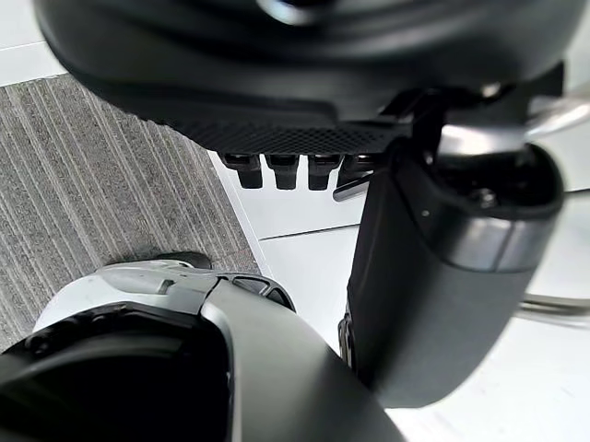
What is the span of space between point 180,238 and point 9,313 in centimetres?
29.5

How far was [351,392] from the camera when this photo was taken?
6.2cm

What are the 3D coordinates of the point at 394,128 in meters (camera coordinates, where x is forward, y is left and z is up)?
(0.055, -0.017, 0.021)

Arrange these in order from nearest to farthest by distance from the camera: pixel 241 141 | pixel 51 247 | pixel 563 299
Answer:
pixel 241 141 → pixel 563 299 → pixel 51 247

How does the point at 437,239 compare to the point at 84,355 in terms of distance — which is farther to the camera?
the point at 84,355

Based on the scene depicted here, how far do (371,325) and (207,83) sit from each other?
5.9 cm

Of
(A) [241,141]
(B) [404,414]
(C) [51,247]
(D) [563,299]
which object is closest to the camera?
(A) [241,141]

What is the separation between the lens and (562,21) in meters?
0.039

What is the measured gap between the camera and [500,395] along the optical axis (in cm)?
14.7

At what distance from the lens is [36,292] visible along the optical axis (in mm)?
470

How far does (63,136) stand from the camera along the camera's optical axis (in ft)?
1.605

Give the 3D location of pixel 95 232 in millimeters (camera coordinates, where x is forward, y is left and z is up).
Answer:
(507, 394, 6)

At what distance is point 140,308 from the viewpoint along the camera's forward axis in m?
0.097

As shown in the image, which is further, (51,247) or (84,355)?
(51,247)

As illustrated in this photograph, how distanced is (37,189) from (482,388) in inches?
26.59

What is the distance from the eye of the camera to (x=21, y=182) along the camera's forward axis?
46.5cm

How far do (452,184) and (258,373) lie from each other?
0.056 m

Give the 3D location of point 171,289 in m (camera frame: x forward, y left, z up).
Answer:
(0.112, 0.056, -0.022)

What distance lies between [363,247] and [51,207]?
0.627 metres

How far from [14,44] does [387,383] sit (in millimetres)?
628

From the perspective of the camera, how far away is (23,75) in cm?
44.0

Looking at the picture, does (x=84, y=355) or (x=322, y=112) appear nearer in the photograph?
(x=322, y=112)

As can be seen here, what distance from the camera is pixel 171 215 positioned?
0.559 metres
